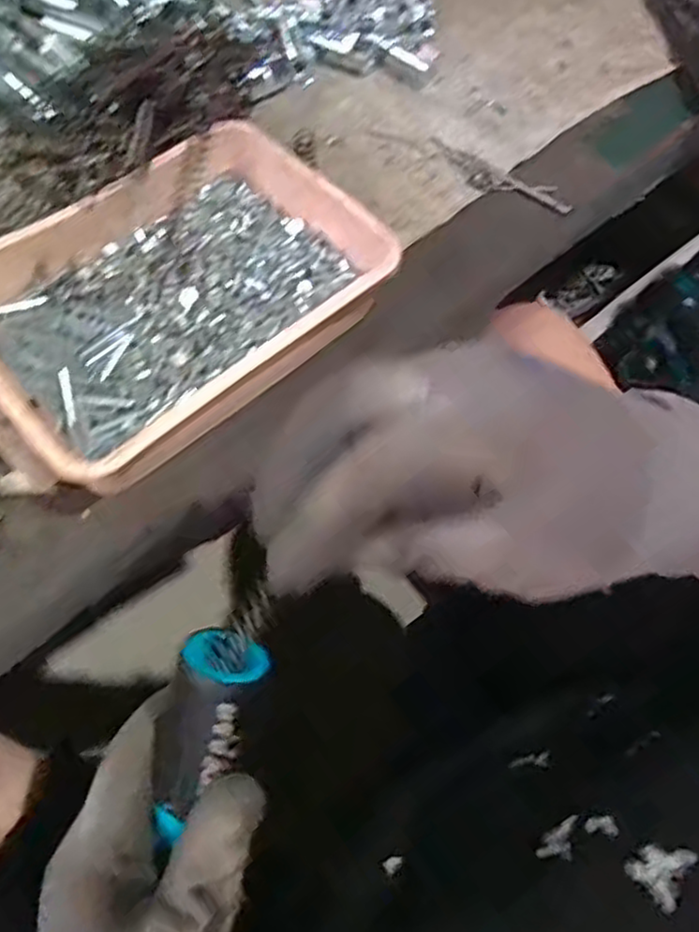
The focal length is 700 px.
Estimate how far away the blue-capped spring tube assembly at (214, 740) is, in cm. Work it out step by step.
Edge pixels: (237, 632), (156, 850)
True size ≈ 8.4 cm
Apparent size = √((237 - 156)² + (850 - 632)²) = 233 px
Depth = focal length · true size / apparent size = 700 · 8.4 / 233 = 25.2 cm
